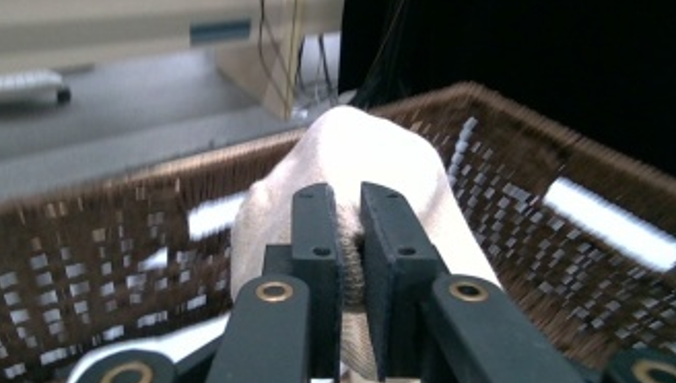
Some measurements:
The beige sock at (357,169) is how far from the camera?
~13.5 cm
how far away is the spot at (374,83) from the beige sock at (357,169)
~135.6 cm
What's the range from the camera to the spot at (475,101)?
~34.2 cm
